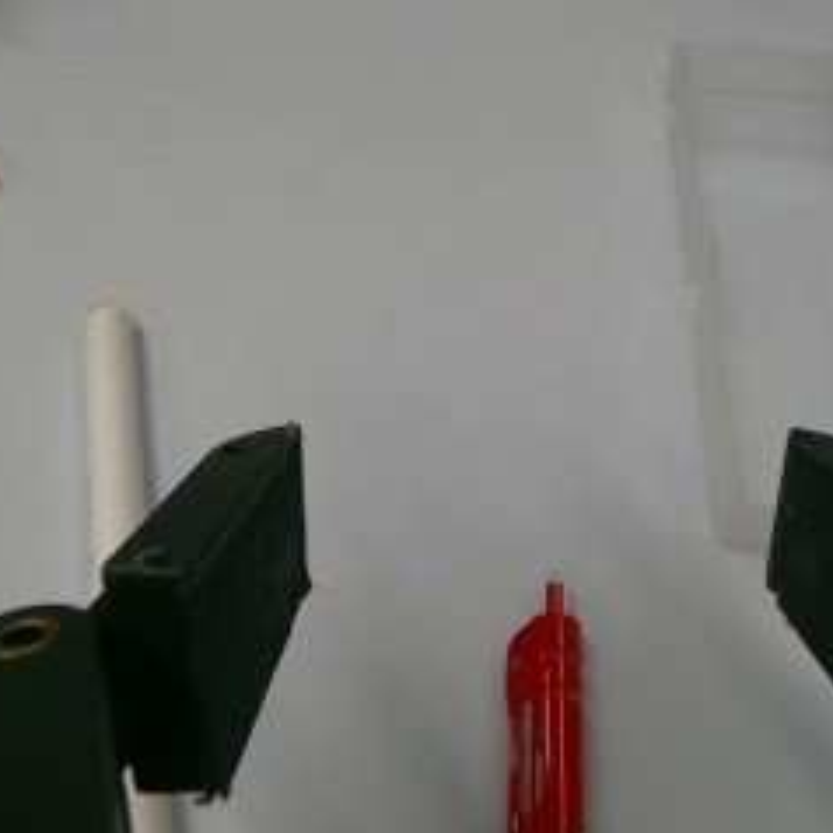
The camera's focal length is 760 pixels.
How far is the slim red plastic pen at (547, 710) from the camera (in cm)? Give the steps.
Real size ≈ 1.5 cm
Edge pixels: (509, 710), (582, 710)
Size in the image = 582 − 509 = 73 px
Distance from the camera = focal length × real size ÷ size in the image = 760 × 1.5 ÷ 73 = 15.6 cm
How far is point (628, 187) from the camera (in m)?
0.270
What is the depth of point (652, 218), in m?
0.260
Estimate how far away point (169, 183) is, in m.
0.264
